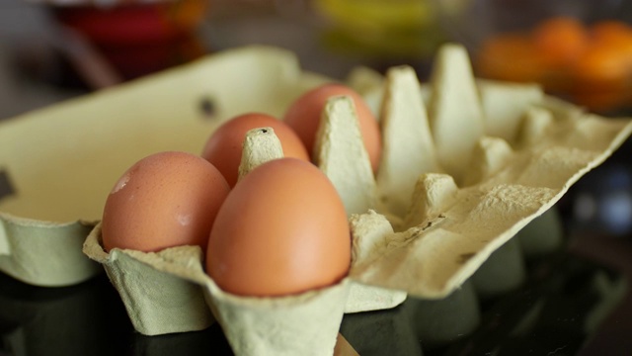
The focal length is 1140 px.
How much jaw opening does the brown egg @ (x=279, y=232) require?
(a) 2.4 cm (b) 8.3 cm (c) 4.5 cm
(c)
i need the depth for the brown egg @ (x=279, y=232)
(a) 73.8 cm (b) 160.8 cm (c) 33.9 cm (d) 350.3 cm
(c)
